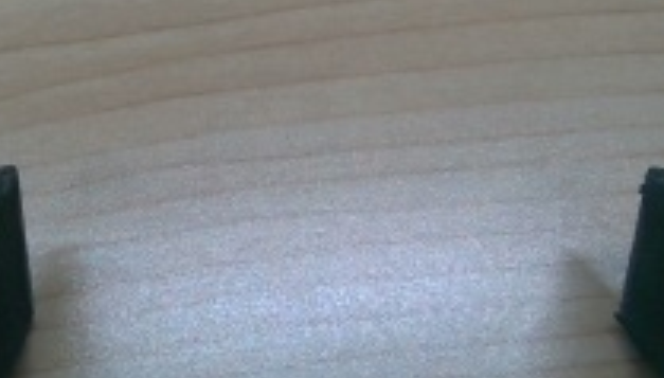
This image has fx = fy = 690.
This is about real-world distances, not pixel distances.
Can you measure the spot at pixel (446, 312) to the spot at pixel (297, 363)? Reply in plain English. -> They're about 2.3 cm apart.
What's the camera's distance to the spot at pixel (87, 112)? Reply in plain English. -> The camera is 11.2 cm from the spot at pixel (87, 112).
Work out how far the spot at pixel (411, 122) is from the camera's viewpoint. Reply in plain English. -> 11.7 cm or so.
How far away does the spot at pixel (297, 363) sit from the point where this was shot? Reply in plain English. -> 9.8 cm from the camera.
